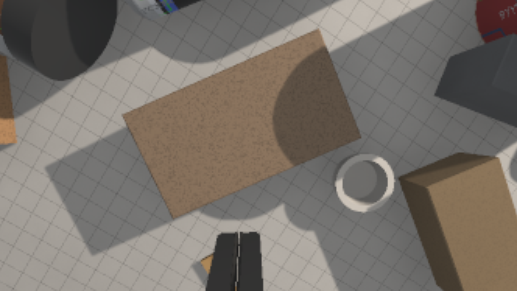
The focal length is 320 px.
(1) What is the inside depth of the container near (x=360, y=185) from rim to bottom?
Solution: 1.5 centimeters
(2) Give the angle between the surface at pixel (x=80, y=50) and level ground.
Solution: 90 degrees
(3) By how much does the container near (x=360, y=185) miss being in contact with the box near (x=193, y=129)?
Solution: 1.2 centimeters
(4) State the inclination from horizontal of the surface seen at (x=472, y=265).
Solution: 0 degrees
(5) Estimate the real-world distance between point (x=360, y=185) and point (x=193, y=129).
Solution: 12.0 centimeters
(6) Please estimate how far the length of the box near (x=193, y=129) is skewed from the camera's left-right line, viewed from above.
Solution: 23 degrees
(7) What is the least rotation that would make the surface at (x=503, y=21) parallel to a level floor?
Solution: 90 degrees
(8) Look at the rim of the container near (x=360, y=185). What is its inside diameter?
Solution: 3.0 centimeters
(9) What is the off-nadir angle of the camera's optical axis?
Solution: 3 degrees
